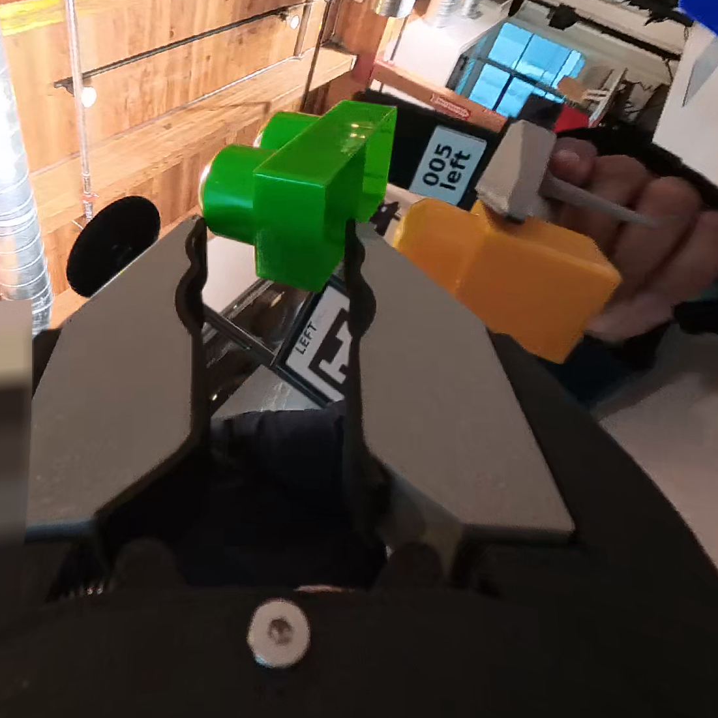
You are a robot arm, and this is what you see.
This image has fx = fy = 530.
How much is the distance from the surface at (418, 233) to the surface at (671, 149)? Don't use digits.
Sixty-five centimetres.
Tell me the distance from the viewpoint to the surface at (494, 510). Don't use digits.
Seven centimetres.
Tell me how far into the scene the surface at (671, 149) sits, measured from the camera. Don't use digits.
Sixty-six centimetres.
